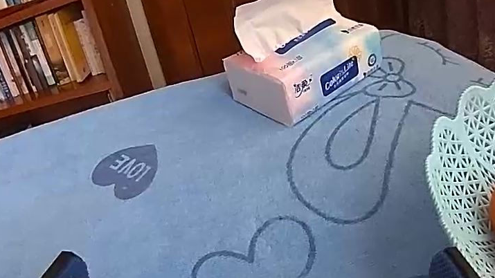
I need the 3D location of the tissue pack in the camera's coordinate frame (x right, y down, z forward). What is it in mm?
24, -41, 340

